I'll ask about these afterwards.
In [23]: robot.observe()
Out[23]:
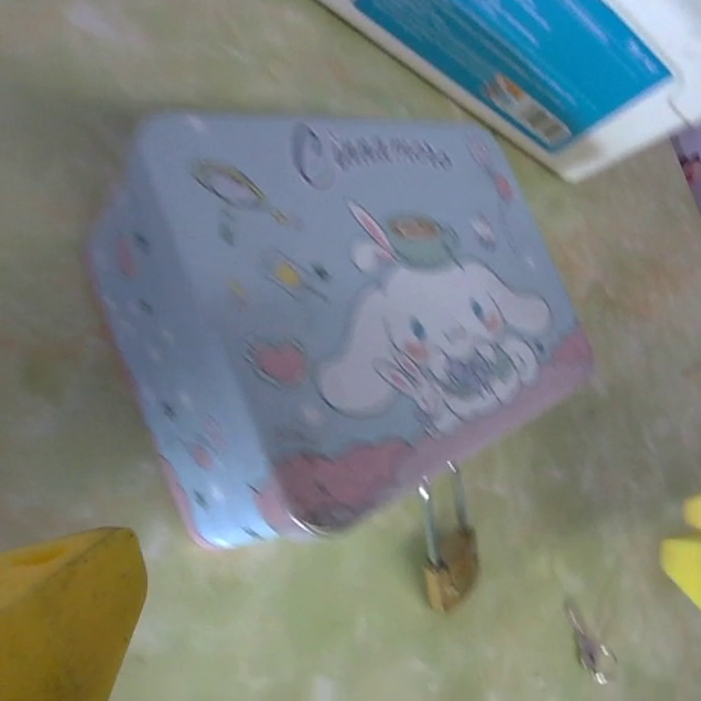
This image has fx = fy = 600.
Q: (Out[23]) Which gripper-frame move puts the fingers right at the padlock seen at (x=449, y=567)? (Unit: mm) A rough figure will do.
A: 4 millimeters right; 134 millimeters down; 102 millimeters forward
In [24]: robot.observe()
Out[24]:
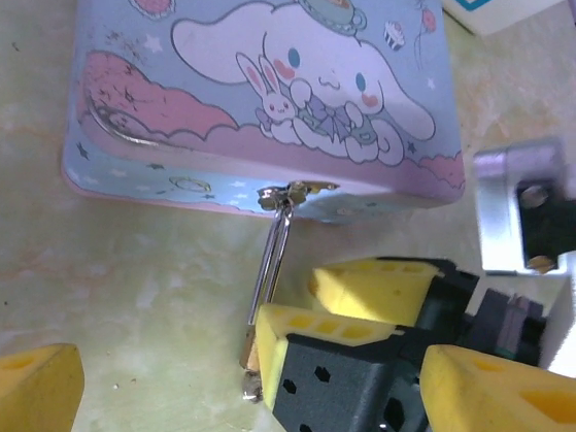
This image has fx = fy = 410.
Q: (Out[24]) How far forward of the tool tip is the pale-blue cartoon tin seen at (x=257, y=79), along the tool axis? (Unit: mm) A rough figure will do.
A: 76 millimeters
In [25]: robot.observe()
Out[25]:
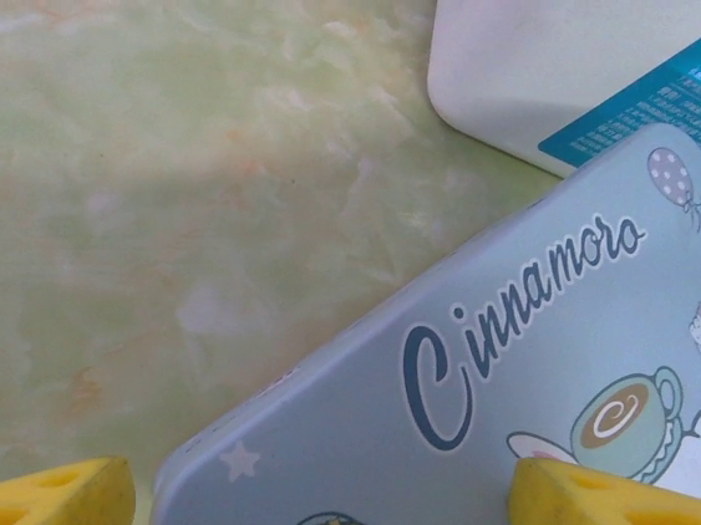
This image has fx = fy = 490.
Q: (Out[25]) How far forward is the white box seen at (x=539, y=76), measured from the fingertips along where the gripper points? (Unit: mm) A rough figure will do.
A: 119 millimeters
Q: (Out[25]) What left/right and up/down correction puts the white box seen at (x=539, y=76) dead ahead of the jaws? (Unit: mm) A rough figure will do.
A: 75 millimeters right; 57 millimeters up
